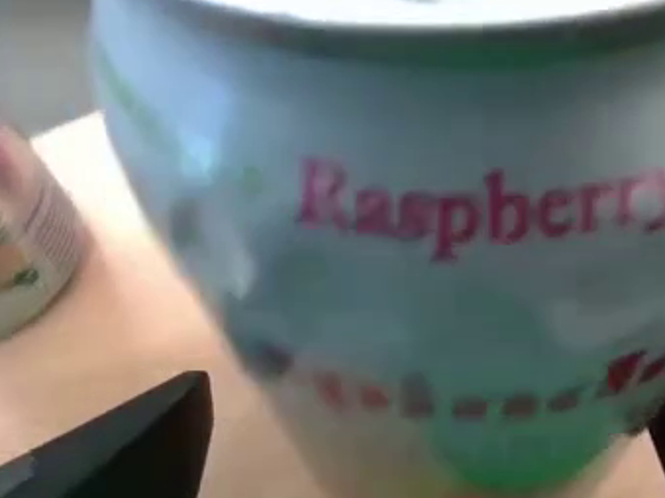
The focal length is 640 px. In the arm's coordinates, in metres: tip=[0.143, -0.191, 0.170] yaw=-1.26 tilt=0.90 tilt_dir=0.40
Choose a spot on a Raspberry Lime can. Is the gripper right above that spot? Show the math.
Raspberry Lime can: at (477, 242)
Spot straight below the gripper: (448, 408)
Gap right in the image ≈ 0.003 m
Gap up in the image ≈ -0.013 m (measured in the arm's xy plane; from this camera angle, the point appears above the landing spot)
Image right, in the arm's axes = (cos(yaw), sin(yaw)) = (cos(-1.26), sin(-1.26)) = (0.306, -0.952)
Image up, in the arm's axes = (-sin(yaw), cos(yaw)) = (0.952, 0.306)
Move = gap right × image right + gap up × image up = 0.003 × (0.306, -0.952) + (-0.013) × (0.952, 0.306) = (-0.011, -0.007) m
Goal = tip + move = (0.143, -0.191) + (-0.011, -0.007) = (0.132, -0.198) m
Distance to move = √((-0.011)² + (-0.007)²) = 0.013 m
Lined up (within 0.02 m)? 0.013 < 0.02, so yes
